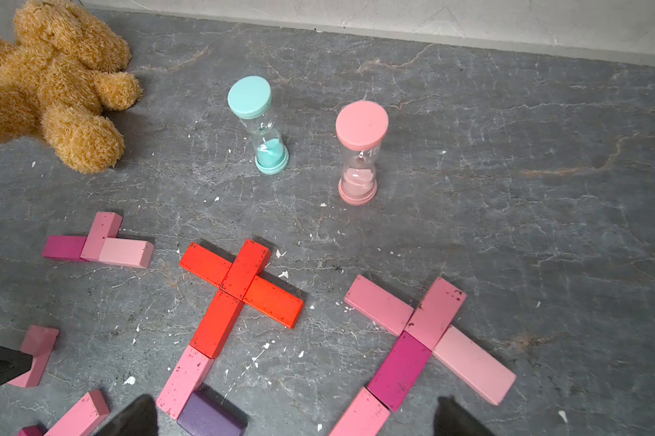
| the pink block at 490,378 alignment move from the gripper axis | right by 159 millimetres, down by 107 millimetres |
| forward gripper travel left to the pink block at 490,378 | 104 millimetres |
